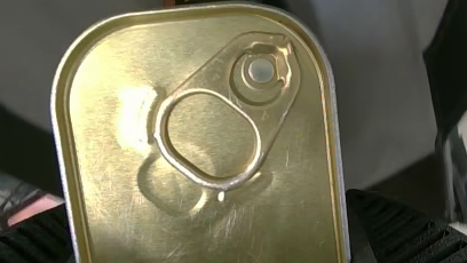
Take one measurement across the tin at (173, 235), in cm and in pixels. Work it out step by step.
Real span ≈ 5.3 cm
Edges: (74, 246), (344, 217)
Span in pixels = √((344 - 74)² + (246 - 217)²) = 272 px
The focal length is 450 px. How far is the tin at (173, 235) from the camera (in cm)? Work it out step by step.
Distance = focal length · real span / span in pixels = 450 · 5.3 / 272 = 8.8 cm
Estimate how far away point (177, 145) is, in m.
0.087
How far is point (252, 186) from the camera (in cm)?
8.8
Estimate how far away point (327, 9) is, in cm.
28.1
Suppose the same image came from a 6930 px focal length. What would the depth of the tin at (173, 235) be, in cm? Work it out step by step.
Distance = focal length · real span / span in pixels = 6930 · 5.3 / 272 = 135.0 cm
